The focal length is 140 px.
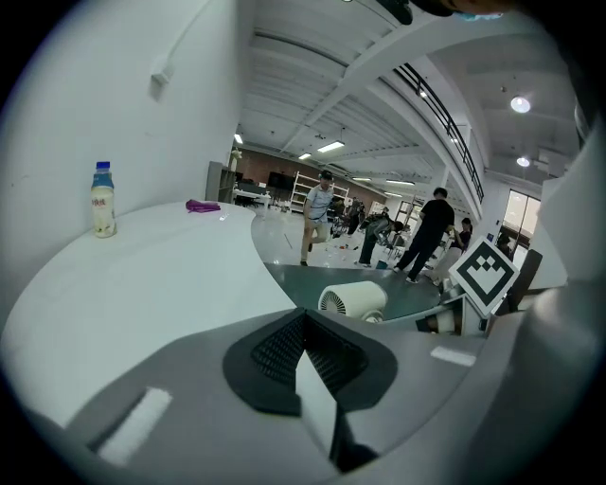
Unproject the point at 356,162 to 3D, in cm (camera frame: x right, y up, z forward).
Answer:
(190.3, 266.7, 444.3)

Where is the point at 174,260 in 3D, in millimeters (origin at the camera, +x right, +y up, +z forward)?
(-286, -47, 258)

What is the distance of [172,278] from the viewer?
0.698 ft

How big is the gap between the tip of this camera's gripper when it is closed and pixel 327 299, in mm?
116

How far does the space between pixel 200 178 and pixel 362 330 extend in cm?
151.5

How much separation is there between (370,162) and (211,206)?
4990mm

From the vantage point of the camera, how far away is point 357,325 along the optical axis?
0.07m

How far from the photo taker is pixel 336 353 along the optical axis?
65 millimetres

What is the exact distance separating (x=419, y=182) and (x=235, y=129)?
5217mm

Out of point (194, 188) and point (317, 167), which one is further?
point (317, 167)

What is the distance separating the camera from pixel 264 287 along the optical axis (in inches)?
11.12

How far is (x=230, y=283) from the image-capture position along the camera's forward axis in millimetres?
262

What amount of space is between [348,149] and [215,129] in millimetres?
3914

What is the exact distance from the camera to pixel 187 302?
7.29 inches

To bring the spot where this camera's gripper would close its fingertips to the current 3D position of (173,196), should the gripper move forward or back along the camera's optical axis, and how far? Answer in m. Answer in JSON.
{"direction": "forward", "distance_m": 0.595}

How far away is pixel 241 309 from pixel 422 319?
0.26m

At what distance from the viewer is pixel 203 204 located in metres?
0.62

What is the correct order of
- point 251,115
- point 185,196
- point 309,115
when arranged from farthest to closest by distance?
1. point 251,115
2. point 309,115
3. point 185,196

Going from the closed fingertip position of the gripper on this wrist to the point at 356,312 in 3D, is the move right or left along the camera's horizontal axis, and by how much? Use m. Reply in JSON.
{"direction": "right", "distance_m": 0.069}

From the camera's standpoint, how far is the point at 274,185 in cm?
508.8

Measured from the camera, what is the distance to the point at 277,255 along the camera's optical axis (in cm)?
255.9

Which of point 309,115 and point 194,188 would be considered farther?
point 309,115

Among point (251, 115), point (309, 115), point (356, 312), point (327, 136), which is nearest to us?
point (356, 312)

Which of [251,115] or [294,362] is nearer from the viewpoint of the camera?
[294,362]

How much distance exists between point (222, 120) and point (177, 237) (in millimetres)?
1548

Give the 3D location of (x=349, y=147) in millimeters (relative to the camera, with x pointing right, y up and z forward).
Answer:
(1405, 2682, 3638)

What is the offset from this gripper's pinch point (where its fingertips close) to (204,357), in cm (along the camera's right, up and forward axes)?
(-4.8, 0.5, -6.8)
